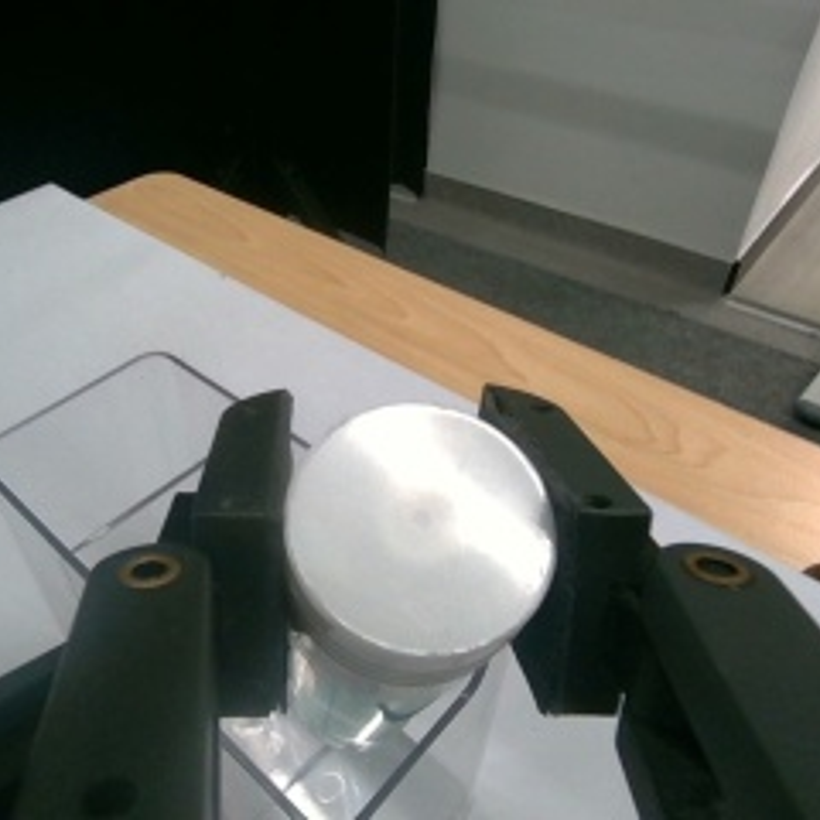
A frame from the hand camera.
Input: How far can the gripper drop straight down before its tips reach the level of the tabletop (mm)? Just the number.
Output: 149
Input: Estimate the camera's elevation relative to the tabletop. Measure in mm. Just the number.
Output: 228
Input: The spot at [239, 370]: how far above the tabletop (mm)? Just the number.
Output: 0
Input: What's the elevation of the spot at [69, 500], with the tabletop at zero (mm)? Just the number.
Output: 70
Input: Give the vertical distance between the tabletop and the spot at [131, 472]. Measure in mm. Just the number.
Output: 63
